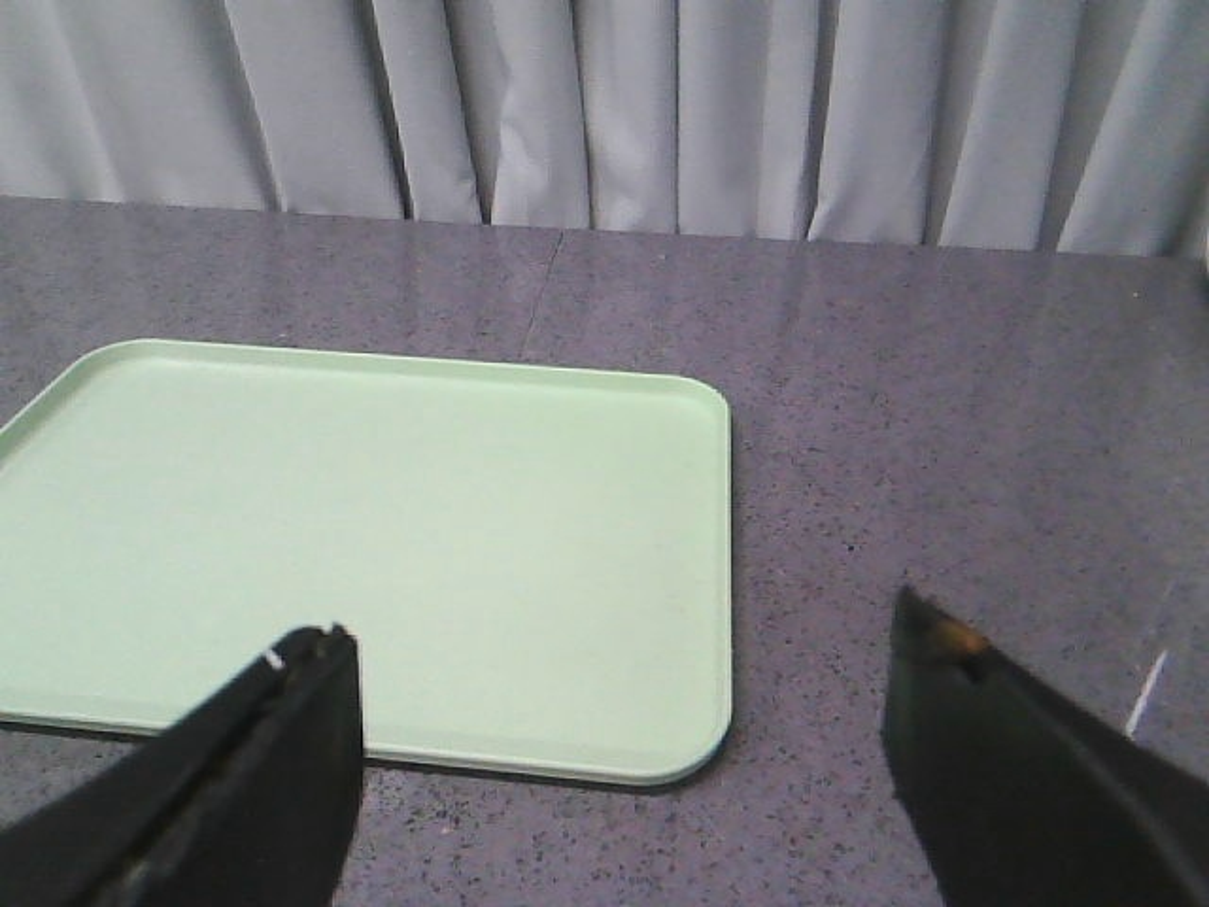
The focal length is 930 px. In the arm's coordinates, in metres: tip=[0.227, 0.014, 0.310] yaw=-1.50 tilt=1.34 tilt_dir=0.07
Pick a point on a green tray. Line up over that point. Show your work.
Green tray: pixel (514, 528)
Where the gripper would land: below the image
Offset right in the image ≈ -0.048 m
Offset up in the image ≈ 0.265 m
Image right, in the arm's axes = (cos(yaw), sin(yaw)) = (cos(-1.50), sin(-1.50)) = (0.071, -0.997)
Image up, in the arm's axes = (-sin(yaw), cos(yaw)) = (0.997, 0.071)
Move = offset right × image right + offset up × image up = -0.048 × (0.071, -0.997) + 0.265 × (0.997, 0.071) = (0.261, 0.067) m
Goal = tip + move = (0.227, 0.014) + (0.261, 0.067) = (0.488, 0.081) m
Length of the move = √(0.261² + 0.067²) = 0.269 m
Lined up before the move (within 0.02 m)? 0.269 ≥ 0.02, so no
